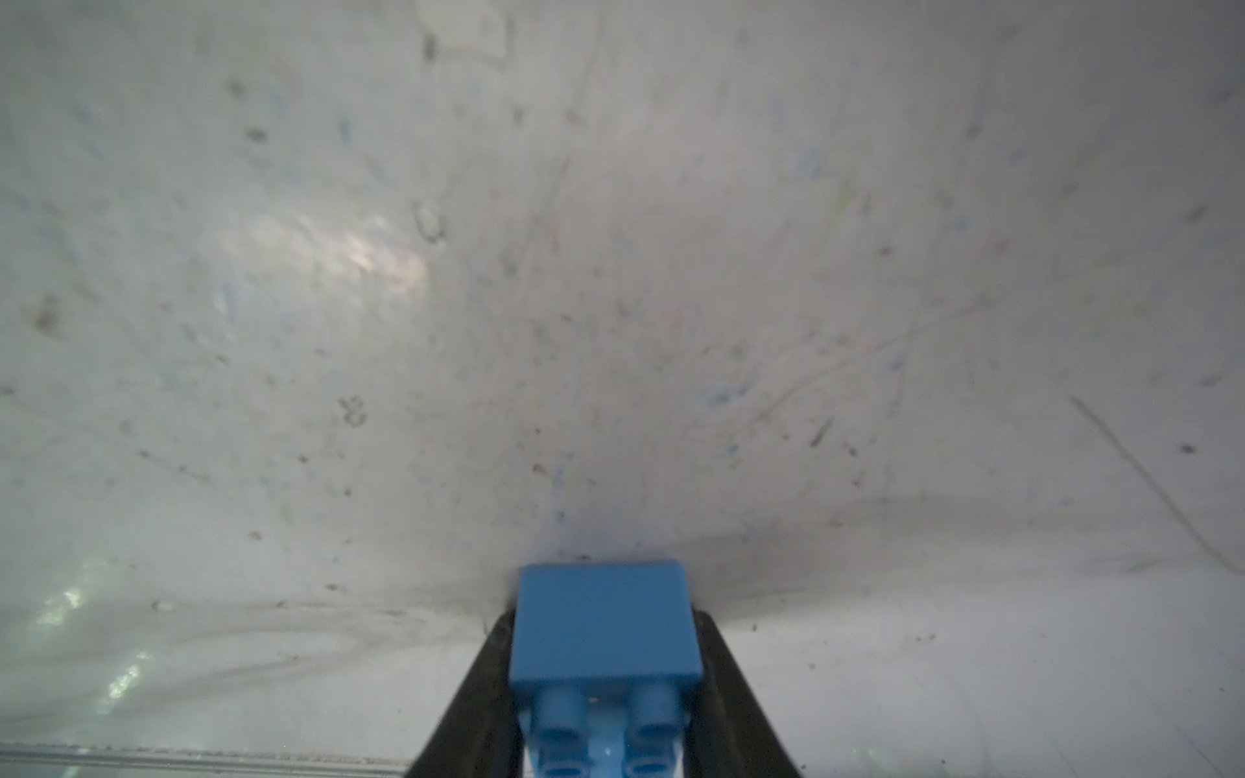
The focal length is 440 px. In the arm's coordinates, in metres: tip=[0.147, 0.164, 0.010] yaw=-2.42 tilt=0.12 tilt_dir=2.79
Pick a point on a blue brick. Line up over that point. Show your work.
Blue brick: at (603, 632)
Going straight down, the gripper lands at: (610, 637)
Error right in the picture ≈ -0.002 m
Error up in the picture ≈ 0.020 m
Picture right, in the arm's axes = (cos(yaw), sin(yaw)) = (cos(-2.42), sin(-2.42)) = (-0.751, -0.661)
Picture up, in the arm's axes = (-sin(yaw), cos(yaw)) = (0.661, -0.751)
Move = error right · picture right + error up · picture up = -0.002 · (-0.751, -0.661) + 0.020 · (0.661, -0.751) = (0.015, -0.014) m
Target = tip + move = (0.147, 0.164) + (0.015, -0.014) = (0.162, 0.150) m
Length of the move = √(0.015² + (-0.014)²) = 0.021 m
Lined up already (within 0.02 m)? 0.021 ≥ 0.02, so no
